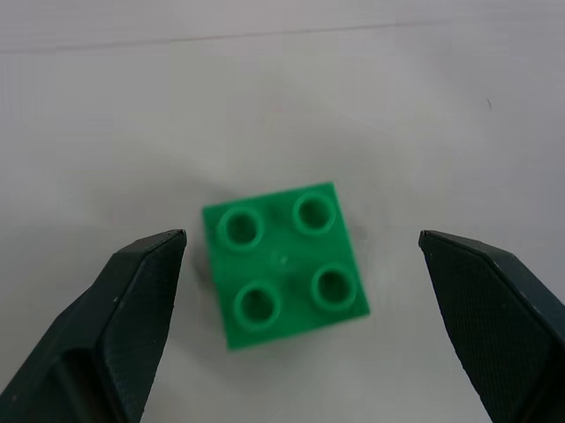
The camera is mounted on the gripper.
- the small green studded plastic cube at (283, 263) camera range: 0.087 m
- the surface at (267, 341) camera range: 0.082 m
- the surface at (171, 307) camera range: 0.085 m
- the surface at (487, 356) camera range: 0.070 m
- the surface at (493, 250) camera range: 0.074 m
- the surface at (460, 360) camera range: 0.079 m
